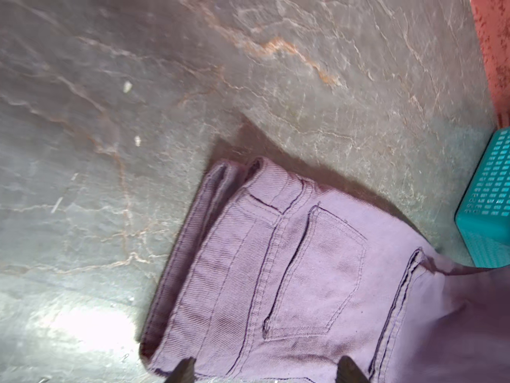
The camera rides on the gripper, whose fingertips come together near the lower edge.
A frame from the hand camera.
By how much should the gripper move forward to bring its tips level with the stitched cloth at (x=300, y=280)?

14.1 cm

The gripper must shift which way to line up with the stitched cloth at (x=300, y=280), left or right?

right

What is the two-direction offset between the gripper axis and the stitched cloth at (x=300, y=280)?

3.4 cm to the right; 7.2 cm down

